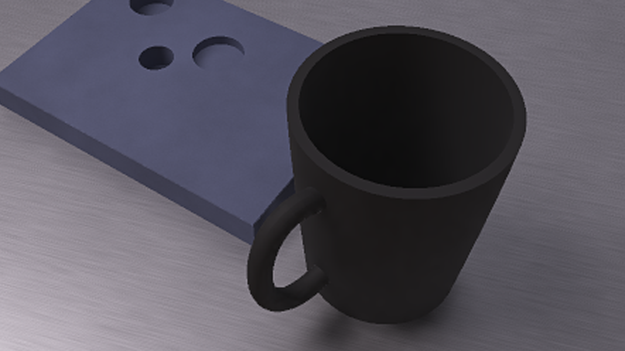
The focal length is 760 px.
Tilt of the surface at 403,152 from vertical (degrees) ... 5
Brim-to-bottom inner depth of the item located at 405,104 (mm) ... 100
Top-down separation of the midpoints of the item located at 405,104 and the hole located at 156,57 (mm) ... 167
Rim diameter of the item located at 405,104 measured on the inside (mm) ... 79
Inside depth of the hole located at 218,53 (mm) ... 6
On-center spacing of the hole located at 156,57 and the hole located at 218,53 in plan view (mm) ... 35
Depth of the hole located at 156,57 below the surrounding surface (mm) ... 15
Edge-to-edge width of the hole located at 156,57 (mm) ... 20
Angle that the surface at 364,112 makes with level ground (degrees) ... 86
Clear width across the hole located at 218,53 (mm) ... 29
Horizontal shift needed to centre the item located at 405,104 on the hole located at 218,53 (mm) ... 148
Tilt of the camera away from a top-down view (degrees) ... 39
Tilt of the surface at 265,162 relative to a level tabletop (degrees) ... 0
